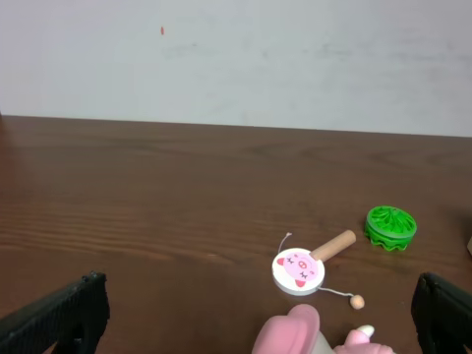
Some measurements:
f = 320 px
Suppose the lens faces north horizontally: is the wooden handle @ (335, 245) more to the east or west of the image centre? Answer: East.
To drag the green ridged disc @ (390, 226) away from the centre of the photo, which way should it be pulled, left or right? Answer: Right.
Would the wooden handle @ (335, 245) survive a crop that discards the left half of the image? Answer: Yes.
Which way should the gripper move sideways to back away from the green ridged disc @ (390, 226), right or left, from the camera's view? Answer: Left.
